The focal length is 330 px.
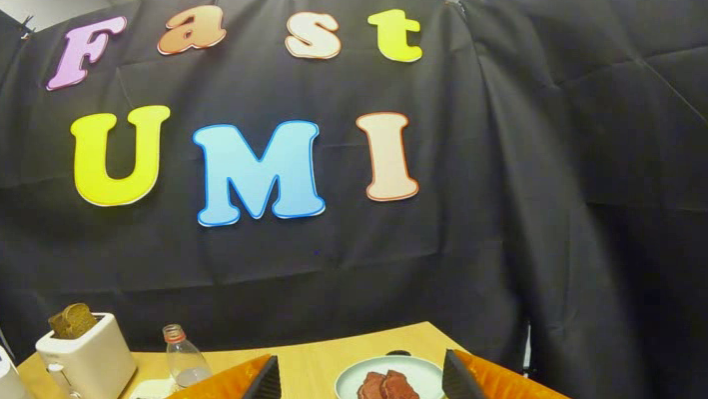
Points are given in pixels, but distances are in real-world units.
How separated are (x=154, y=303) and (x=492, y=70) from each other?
4.668ft

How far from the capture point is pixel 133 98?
80.1cm

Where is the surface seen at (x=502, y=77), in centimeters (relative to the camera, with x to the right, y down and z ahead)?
(51.1, -49.0, 95.8)

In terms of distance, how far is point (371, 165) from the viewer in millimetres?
1006

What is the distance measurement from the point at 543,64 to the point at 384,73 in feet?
1.788

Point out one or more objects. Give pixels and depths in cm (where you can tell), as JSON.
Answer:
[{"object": "toaster", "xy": [85, 359]}, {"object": "bottle", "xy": [183, 357], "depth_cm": 36.5}]

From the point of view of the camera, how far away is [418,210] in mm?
1016

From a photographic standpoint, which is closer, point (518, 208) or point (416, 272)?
point (518, 208)

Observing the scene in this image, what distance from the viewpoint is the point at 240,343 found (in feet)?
2.811

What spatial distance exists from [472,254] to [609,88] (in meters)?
0.727

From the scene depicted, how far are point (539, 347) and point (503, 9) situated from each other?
1.289 m

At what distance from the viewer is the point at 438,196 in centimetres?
103.8

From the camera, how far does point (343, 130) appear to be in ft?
3.278

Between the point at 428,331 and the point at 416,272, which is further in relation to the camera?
the point at 416,272

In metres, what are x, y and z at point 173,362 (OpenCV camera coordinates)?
(-0.269, 0.264, 0.357)

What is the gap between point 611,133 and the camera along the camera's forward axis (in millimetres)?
587

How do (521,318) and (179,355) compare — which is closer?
(179,355)

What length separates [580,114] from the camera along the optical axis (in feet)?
2.224
